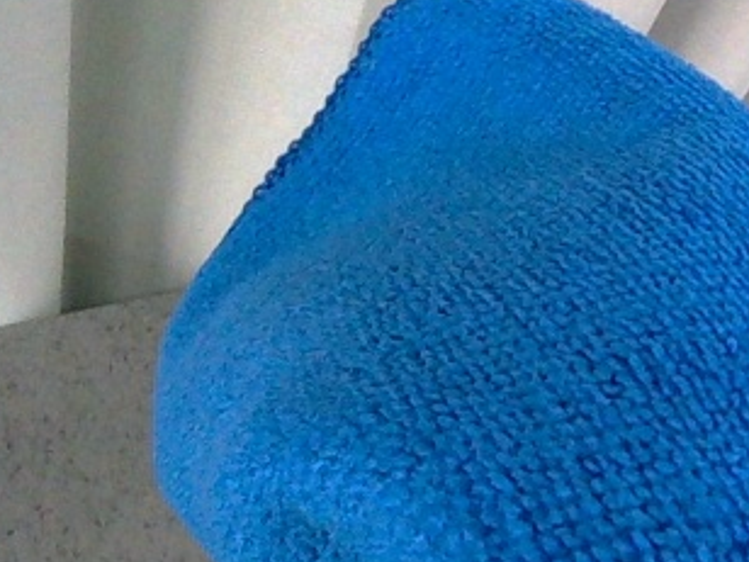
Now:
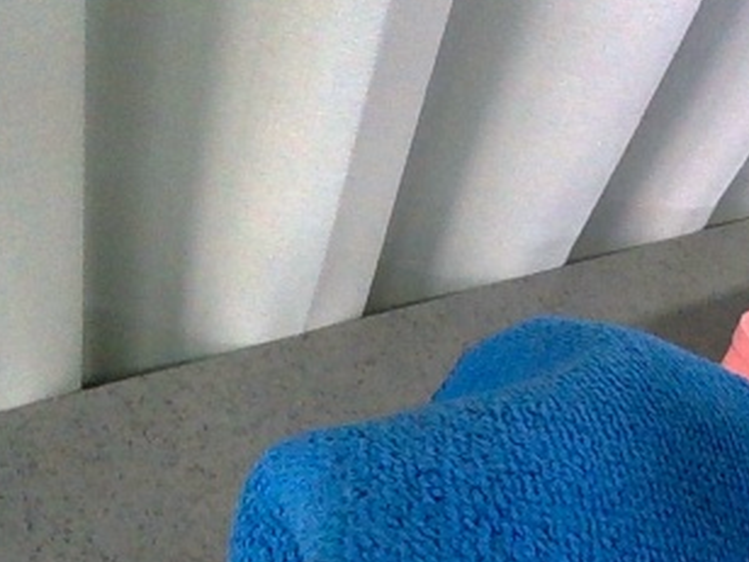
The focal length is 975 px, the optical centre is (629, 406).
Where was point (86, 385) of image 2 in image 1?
[66, 308]
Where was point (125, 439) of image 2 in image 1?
[105, 364]
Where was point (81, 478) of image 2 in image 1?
[60, 400]
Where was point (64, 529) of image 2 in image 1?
[43, 449]
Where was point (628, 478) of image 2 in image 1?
moved
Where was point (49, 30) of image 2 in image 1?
out of view
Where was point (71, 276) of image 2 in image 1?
[55, 195]
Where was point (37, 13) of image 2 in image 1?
out of view
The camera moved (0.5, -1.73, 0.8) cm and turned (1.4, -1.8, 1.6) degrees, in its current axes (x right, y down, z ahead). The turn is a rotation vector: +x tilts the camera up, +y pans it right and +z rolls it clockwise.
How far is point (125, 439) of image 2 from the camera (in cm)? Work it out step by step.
Match in image 1: (105, 364)
Lens distortion: small
Without the rotation = (105, 364) rotated by (-1.4, 1.8, -1.6) degrees = (143, 402)
Shift in y = 402 - 439 = -37 px
Pixels from centre = 402 - 406 = -4 px
Depth = (focal length * move down - pixels from centre * move ahead) / shift = (975 * (-1.73) - (-4) * 0.8) / (-37) = (-1686.75 - (-3.2)) / (-37) = -1683.55 / (-37) = 45.5 cm
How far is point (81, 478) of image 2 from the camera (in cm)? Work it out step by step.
Match in image 1: (60, 400)
Lens distortion: small
Without the rotation = (60, 400) rotated by (-1.4, 1.8, -1.6) degrees = (101, 439)
Shift in y = 439 - 478 = -39 px
Pixels from centre = 439 - 406 = 33 px
Depth = (focal length * move down - pixels from centre * move ahead) / shift = (975 * (-1.73) - 33 * 0.8) / (-39) = (-1686.75 - 26.4) / (-39) = -1713.15 / (-39) = 43.9 cm
